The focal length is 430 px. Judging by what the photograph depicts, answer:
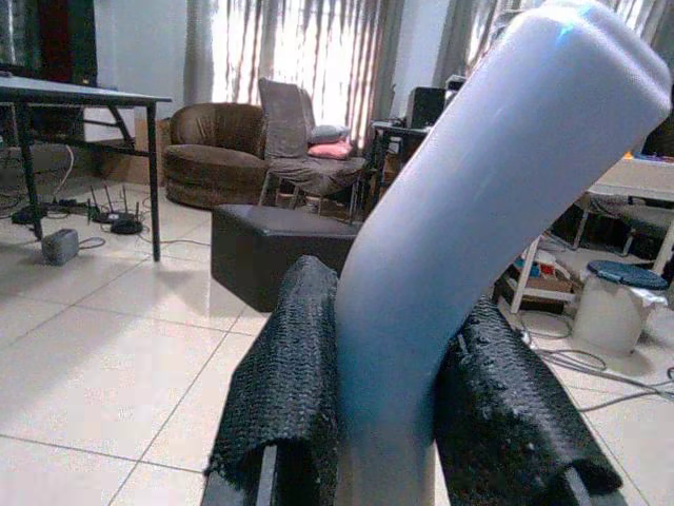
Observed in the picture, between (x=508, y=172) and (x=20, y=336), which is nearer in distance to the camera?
(x=508, y=172)

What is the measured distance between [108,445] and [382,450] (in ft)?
3.15

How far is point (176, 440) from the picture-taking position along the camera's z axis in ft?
2.86

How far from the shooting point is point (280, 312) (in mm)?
76

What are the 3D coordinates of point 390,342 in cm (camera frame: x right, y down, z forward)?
(0.8, 1.4, 6.8)

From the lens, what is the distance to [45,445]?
0.83m

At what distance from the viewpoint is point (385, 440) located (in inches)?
2.88

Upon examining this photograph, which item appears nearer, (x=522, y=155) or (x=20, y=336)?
(x=522, y=155)

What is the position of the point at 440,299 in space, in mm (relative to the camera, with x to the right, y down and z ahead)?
(16, 7, 65)

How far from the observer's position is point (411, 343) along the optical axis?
0.07m

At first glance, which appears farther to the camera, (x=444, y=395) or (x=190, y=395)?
(x=190, y=395)

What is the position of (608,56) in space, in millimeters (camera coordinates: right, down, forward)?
(36, -26, 58)

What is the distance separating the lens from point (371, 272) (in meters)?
0.07

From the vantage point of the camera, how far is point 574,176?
62 millimetres

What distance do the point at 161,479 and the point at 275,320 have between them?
882mm

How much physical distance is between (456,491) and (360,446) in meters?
0.02

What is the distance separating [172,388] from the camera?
1.01 m

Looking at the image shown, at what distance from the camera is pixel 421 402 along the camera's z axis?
7.1cm
